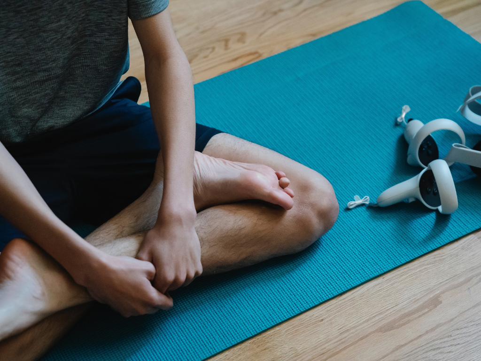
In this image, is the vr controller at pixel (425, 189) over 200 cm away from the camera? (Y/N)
N
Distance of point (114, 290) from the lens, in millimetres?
Approximately 834 mm
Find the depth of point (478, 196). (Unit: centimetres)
Approximately 108.3 cm
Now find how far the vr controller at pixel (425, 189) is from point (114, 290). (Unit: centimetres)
Approximately 52.9 cm
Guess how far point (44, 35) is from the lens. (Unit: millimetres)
Approximately 852 mm
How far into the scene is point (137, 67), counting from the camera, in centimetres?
Approximately 138.7 cm
